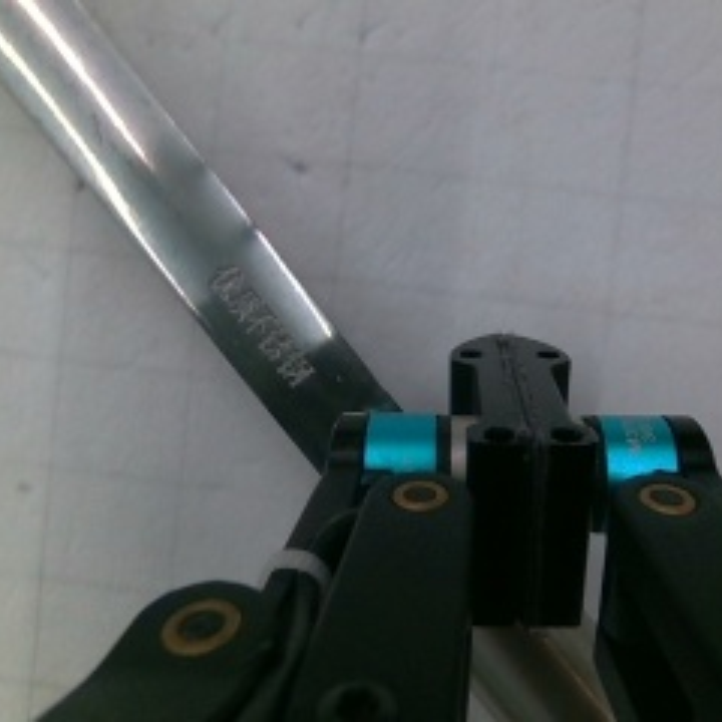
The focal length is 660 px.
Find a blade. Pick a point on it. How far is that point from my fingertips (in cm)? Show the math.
Where the fingertips would meet: at (495, 404), depth: about 11.4 cm
Blade: at (43, 46), depth: about 11.3 cm
Forward = object depth - fingertip depth = 11.3 - 11.4 = -0.1 cm
Right of the fingertips: about -7.9 cm
Down from the fingertips: about -6.2 cm
Distance = sqrt(forward^2 + right^2 + down^2) = sqrt((-0.1)^2 + (-7.9)^2 + (-6.2)^2) = 10.0 cm
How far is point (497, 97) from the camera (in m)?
0.112
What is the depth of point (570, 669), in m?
0.100
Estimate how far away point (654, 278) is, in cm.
11.2
